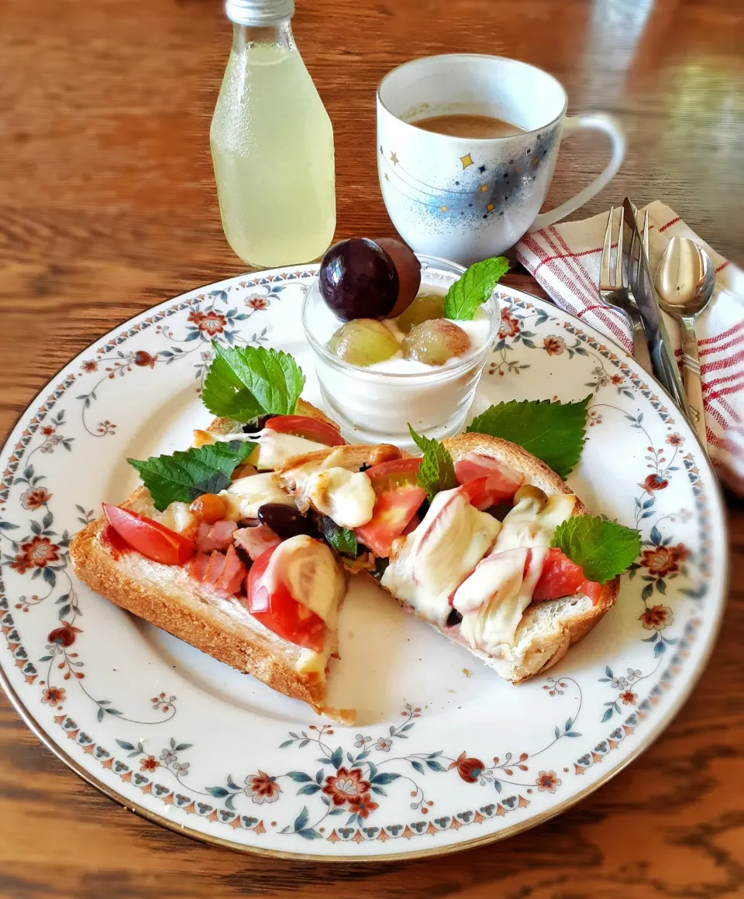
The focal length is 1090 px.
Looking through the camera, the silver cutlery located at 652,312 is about 466 millimeters away.
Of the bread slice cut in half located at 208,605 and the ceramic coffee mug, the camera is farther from the ceramic coffee mug.
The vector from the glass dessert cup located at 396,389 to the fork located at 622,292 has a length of 125 millimeters.
